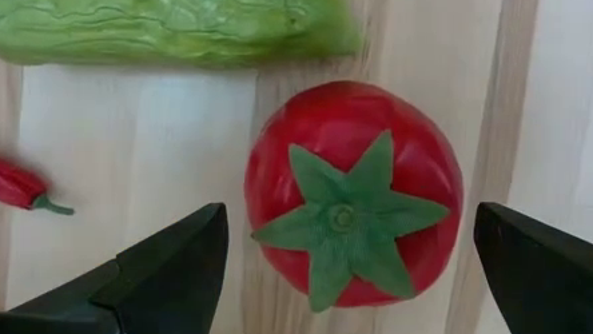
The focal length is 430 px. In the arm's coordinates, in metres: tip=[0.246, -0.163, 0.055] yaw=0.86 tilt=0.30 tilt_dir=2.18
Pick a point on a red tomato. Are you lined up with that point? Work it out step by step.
Red tomato: at (333, 119)
Spot straight below the gripper: (352, 225)
Gap right in the image ≈ -0.004 m
Gap up in the image ≈ 0.027 m
Image right, in the arm's axes = (cos(yaw), sin(yaw)) = (cos(0.86), sin(0.86)) = (0.652, 0.758)
Image up, in the arm's axes = (-sin(yaw), cos(yaw)) = (-0.758, 0.652)
Move = gap right · image right + gap up · image up = -0.004 · (0.652, 0.758) + 0.027 · (-0.758, 0.652) = (-0.023, 0.015) m
Target = tip + move = (0.246, -0.163) + (-0.023, 0.015) = (0.223, -0.148) m
Distance to move = √((-0.023)² + 0.015²) = 0.027 m
Lined up (within 0.02 m)? 0.027 ≥ 0.02, so no
